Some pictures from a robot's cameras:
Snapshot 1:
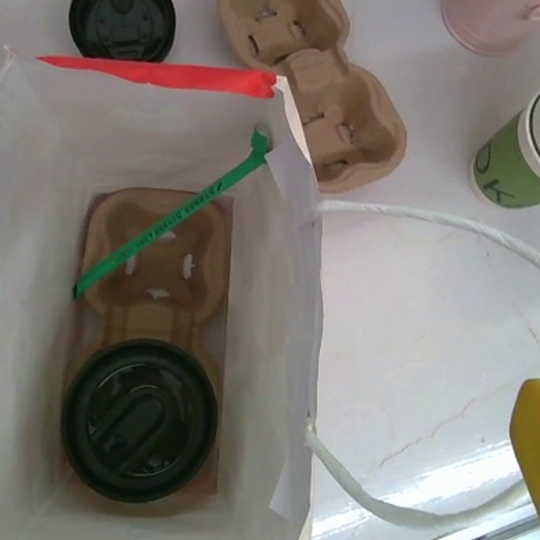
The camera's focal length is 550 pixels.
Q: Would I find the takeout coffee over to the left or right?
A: left
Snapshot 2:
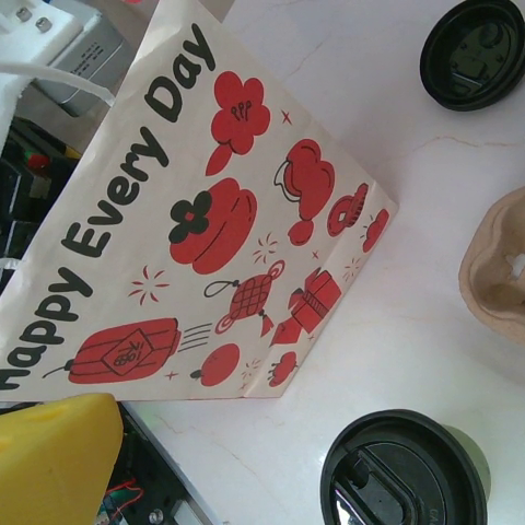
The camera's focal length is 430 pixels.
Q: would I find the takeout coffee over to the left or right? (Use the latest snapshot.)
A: right
